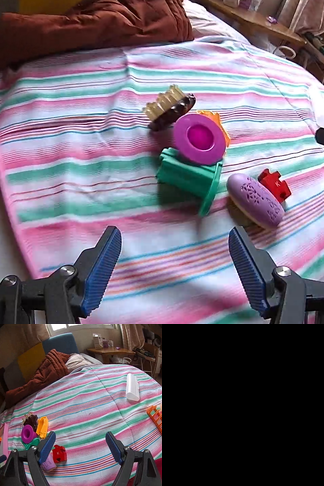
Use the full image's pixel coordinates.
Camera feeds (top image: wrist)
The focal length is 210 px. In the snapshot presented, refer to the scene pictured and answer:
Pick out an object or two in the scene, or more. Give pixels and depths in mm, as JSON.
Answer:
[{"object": "striped pink-and-green bedspread", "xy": [98, 146], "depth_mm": 227}]

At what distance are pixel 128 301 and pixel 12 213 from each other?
13.5 cm

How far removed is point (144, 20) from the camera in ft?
1.286

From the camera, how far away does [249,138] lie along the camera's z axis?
0.281 metres

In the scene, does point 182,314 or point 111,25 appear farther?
point 111,25

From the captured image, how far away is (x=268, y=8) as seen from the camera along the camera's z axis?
1.111 metres

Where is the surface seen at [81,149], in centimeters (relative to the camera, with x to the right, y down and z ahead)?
(-8.9, -1.4, 22.1)

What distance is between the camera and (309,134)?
1.058ft

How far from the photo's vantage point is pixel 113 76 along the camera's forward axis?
309mm

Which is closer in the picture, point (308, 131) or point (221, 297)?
point (221, 297)

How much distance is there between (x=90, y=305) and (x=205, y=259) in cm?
13.1

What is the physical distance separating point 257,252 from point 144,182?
0.467 feet

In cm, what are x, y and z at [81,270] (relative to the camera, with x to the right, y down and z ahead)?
(-3.4, 4.5, 7.5)

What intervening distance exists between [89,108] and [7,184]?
0.141 metres

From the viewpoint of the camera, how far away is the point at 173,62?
1.194 ft

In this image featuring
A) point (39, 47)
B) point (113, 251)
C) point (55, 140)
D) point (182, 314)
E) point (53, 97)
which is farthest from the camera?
point (39, 47)

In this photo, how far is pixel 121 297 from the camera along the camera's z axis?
139 millimetres

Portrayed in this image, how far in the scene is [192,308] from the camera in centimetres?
14.1
